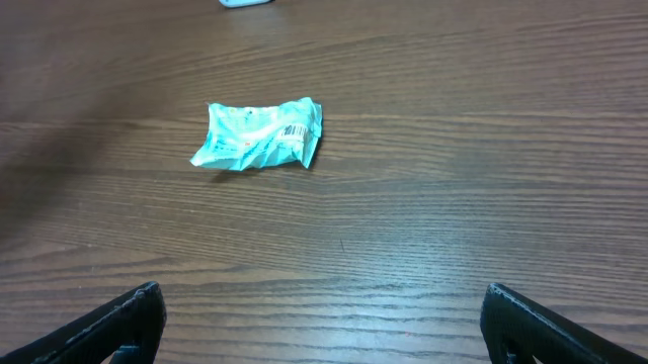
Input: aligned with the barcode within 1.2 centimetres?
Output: Nope
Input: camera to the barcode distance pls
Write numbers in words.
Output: Thirty centimetres
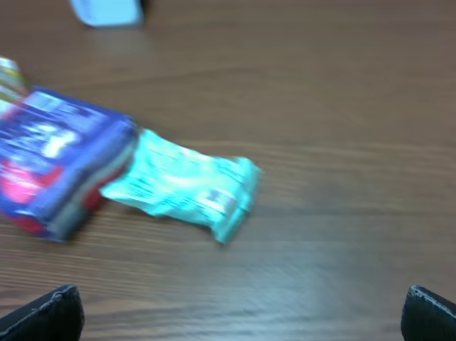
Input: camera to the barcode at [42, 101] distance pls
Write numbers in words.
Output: Thirty-two centimetres
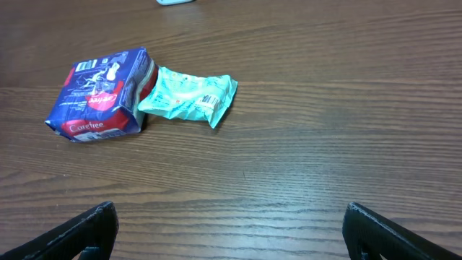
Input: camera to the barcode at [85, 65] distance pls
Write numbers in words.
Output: Thirty-five centimetres
